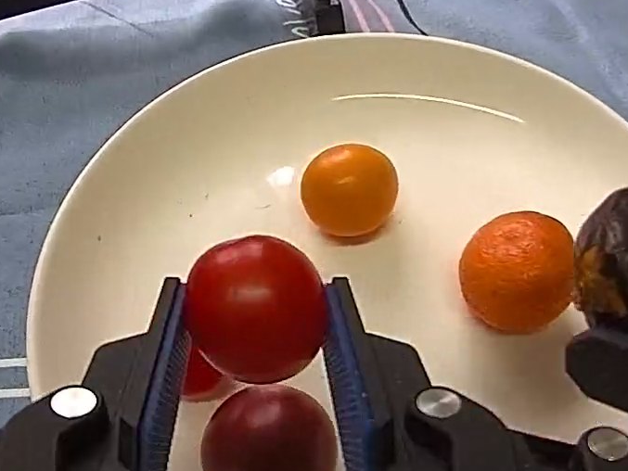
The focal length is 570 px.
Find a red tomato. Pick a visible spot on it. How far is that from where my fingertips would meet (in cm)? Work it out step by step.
Where the fingertips would meet: pixel (252, 304), depth ≈ 13.1 cm
Red tomato: pixel (253, 297), depth ≈ 10.6 cm
Ahead = object depth − fingertip depth = 10.6 − 13.1 = -2.5 cm
Right of the fingertips ≈ 0.0 cm
Down from the fingertips ≈ -0.8 cm
Distance = √(ahead² + right² + down²) = √((-2.5)² + 0.0² + (-0.8)²) = 2.6 cm
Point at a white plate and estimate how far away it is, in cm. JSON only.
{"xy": [485, 133], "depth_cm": 24.7}
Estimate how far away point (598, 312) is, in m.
0.093
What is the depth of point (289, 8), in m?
0.349
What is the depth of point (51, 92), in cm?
31.1
